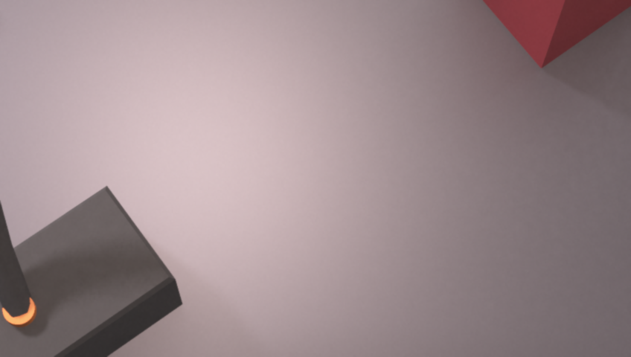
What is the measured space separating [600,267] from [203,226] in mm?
193

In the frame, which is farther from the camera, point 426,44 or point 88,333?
point 426,44

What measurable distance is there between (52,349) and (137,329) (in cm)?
5.1

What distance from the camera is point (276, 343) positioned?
727 millimetres

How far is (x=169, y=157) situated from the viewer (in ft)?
2.489

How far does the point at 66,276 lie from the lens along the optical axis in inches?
27.13

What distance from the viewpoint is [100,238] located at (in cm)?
69.5

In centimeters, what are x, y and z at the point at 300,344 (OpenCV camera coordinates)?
(-0.7, 7.9, 72.6)

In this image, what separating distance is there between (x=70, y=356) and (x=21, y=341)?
2.3 cm

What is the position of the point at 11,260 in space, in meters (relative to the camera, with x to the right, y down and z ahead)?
(-0.133, 0.036, 0.674)

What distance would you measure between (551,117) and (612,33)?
0.189 feet

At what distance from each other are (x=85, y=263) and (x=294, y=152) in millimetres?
126

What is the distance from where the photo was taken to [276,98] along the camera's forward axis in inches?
30.30

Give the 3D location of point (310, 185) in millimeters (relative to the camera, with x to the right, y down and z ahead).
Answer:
(-2, 3, 754)

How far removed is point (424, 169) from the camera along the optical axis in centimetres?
75.7

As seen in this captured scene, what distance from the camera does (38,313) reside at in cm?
68.3

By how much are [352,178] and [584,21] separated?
0.450 feet

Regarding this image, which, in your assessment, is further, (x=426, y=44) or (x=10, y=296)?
(x=426, y=44)

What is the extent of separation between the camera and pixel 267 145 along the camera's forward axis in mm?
761

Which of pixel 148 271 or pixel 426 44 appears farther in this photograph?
pixel 426 44

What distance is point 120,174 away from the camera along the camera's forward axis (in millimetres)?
755
